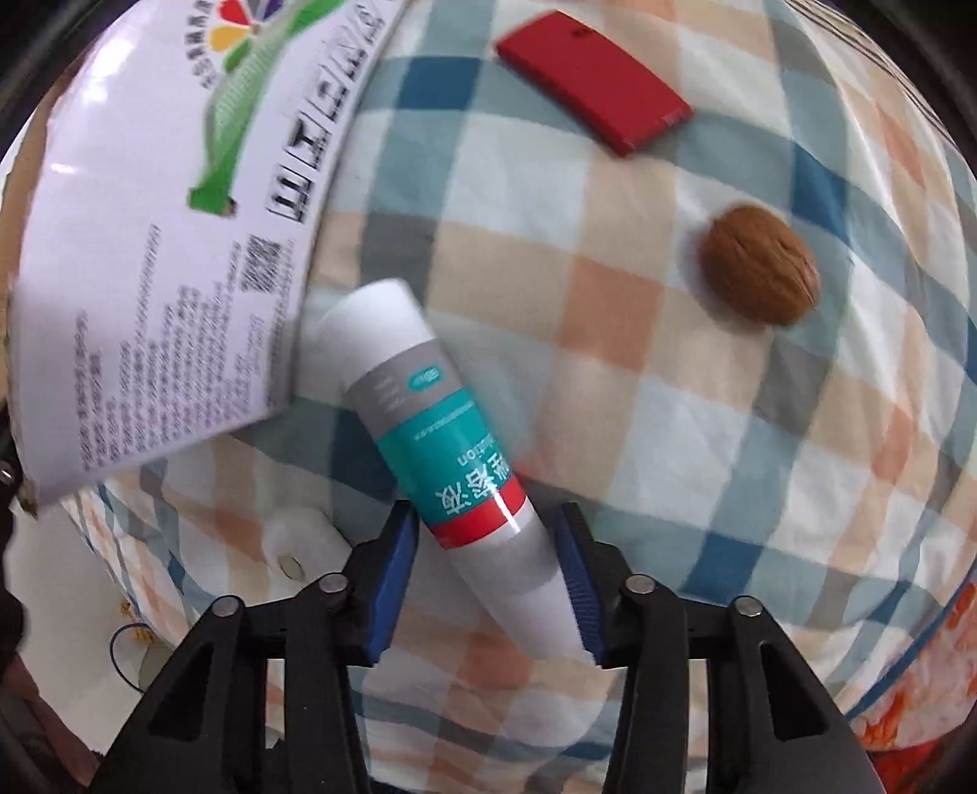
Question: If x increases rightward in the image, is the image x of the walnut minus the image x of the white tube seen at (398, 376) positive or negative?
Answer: Positive

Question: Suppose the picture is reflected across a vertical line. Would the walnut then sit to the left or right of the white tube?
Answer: Left

